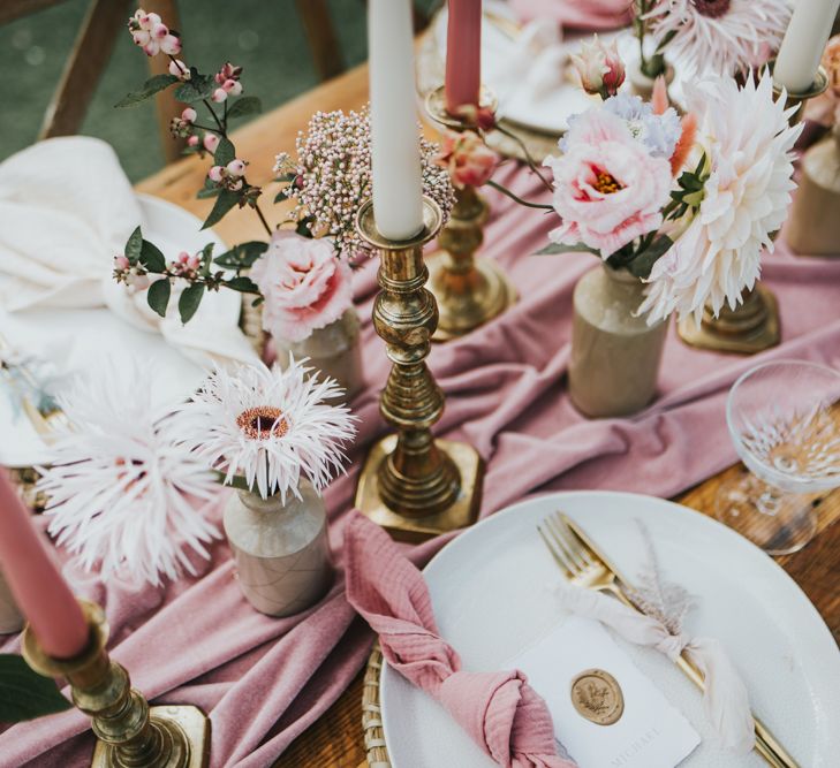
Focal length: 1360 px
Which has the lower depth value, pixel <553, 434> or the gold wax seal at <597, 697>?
The gold wax seal at <597, 697>.
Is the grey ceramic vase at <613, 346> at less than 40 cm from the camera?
No.
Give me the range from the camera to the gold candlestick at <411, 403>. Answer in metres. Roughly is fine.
0.81 m.
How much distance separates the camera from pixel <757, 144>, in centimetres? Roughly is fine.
72 cm.
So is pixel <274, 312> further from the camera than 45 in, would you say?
No.
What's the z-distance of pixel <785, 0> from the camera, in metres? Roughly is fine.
0.86 m.
